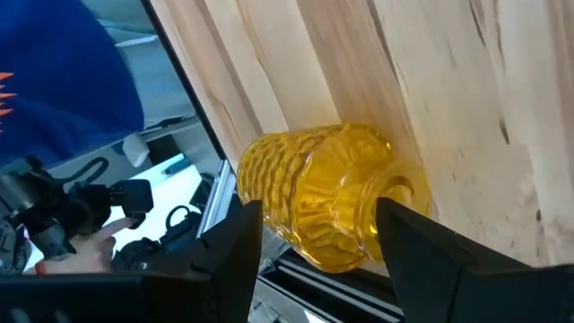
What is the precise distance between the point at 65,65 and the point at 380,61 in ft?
1.99

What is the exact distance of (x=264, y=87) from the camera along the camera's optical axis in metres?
0.22

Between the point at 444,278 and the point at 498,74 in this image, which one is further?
the point at 498,74

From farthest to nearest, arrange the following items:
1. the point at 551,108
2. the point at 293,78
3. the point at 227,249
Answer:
the point at 293,78 > the point at 551,108 > the point at 227,249

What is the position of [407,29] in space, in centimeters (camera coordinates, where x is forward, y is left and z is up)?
(12.3, -4.9, 5.6)

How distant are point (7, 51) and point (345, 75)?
601 millimetres

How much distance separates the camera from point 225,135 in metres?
0.30

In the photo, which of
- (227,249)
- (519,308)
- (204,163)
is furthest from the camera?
(204,163)

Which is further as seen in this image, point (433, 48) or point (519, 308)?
point (433, 48)

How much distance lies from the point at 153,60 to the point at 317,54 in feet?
1.88

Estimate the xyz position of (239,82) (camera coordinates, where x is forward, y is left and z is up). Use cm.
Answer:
(23.8, 4.4, 6.4)

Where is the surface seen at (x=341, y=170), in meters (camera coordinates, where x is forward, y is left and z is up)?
(0.129, -0.021, -0.004)

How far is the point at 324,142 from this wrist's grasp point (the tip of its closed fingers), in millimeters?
34

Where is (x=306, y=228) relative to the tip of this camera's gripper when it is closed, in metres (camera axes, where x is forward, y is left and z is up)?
(0.019, 0.005, -0.011)

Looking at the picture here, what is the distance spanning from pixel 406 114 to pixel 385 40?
0.119 ft

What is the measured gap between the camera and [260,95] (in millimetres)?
225

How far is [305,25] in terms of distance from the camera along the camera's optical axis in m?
0.16

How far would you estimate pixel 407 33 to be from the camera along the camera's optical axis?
0.407 feet

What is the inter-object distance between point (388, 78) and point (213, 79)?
0.17 metres

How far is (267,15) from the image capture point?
179 millimetres

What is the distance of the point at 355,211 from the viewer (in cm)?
12.1

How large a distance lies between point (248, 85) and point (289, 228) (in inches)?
5.37

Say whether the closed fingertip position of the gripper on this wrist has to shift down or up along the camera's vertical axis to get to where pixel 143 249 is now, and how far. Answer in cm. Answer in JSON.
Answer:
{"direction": "down", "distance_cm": 13.2}

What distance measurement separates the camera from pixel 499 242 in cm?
14.0

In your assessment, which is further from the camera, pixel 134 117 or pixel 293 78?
pixel 134 117

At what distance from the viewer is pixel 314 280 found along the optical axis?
0.27 m

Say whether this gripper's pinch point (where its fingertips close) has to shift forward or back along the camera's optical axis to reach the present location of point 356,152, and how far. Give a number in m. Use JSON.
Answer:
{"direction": "forward", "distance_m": 0.024}
